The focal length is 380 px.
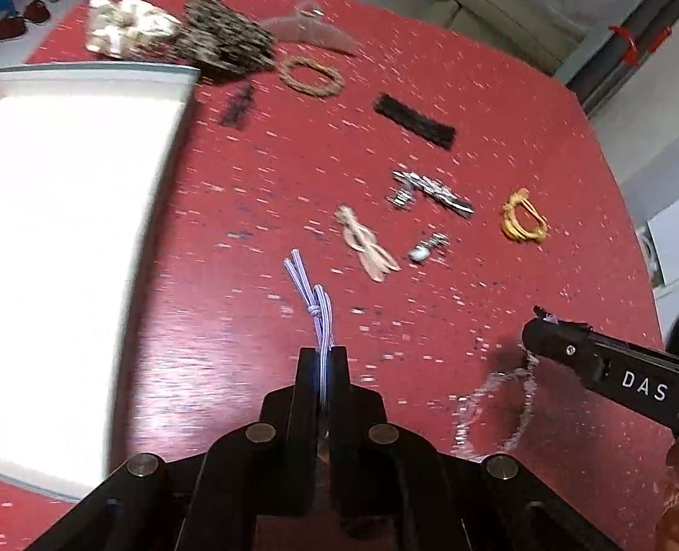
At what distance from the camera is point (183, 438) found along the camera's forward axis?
0.591ft

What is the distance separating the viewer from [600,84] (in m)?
0.79

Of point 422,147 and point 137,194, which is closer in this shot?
point 137,194

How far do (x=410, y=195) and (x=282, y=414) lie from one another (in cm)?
23.4

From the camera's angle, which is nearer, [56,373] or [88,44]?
[56,373]

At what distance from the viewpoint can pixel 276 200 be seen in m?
0.26

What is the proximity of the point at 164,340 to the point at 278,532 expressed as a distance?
0.13m

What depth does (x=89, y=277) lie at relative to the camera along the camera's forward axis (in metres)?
0.19

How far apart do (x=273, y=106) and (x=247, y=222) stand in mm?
118

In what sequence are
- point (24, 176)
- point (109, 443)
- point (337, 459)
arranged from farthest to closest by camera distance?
point (24, 176)
point (109, 443)
point (337, 459)

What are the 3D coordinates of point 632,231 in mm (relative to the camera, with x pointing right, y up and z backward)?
(402, 55, -401)

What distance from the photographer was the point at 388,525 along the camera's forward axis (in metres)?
0.19

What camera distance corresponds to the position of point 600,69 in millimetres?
758

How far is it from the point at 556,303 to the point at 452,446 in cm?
16.7

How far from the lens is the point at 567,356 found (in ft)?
0.55

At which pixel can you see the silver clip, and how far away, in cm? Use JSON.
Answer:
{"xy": [433, 192], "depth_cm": 29.3}

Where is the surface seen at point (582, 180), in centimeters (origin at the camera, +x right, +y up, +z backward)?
(31.4, 11.9, -40.1)

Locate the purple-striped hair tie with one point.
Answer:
(314,307)

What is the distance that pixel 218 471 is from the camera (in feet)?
0.21
